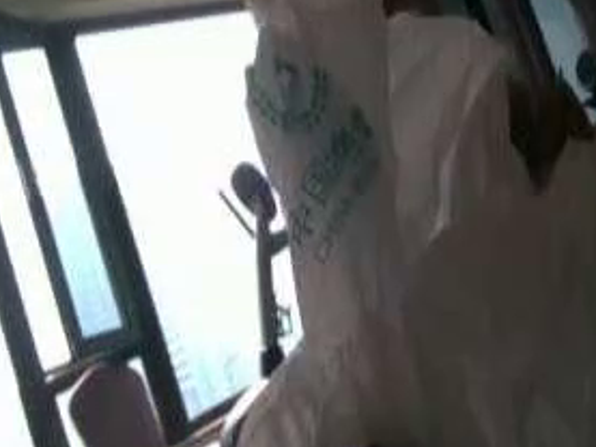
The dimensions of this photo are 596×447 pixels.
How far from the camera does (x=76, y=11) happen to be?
3.990 m

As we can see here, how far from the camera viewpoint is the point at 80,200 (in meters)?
3.788

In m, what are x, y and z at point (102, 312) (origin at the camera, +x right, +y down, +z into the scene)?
(-1.006, 0.347, 3.690)

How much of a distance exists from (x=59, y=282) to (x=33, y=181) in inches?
15.62

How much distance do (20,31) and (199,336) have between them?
1.521 meters

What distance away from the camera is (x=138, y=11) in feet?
13.942

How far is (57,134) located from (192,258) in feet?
2.885

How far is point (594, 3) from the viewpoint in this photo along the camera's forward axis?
3452 mm

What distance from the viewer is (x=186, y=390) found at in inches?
150.89

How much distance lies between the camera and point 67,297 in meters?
3.358

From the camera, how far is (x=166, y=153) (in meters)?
4.133

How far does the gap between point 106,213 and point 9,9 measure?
0.908 metres

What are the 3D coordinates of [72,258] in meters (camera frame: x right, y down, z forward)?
(-1.154, 0.138, 3.682)

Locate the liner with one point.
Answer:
(467, 297)

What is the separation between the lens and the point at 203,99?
4.352 metres
